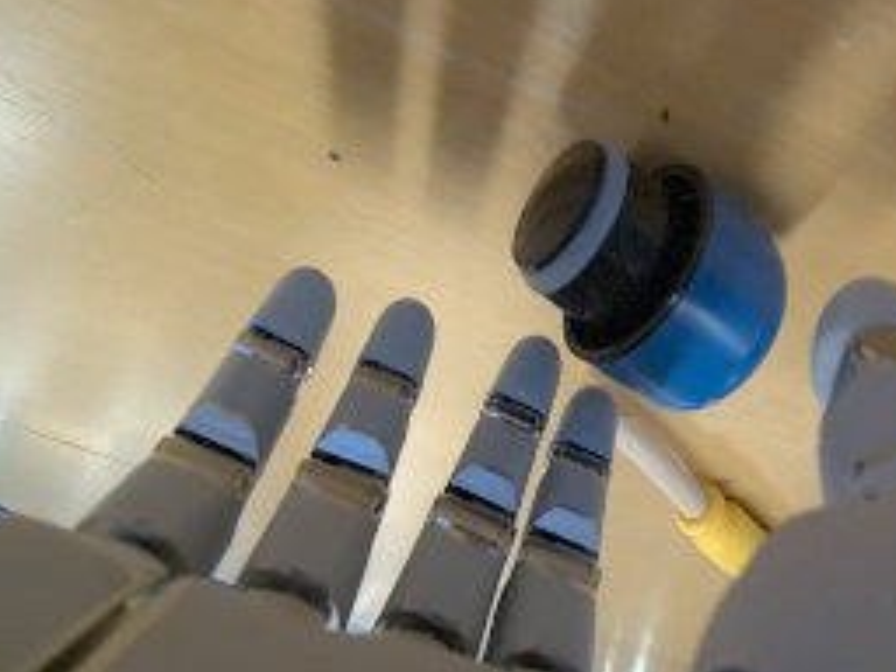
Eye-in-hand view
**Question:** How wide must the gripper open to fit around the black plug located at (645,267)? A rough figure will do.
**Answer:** approx. 5cm

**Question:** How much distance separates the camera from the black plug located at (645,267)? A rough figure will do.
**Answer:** approx. 14cm

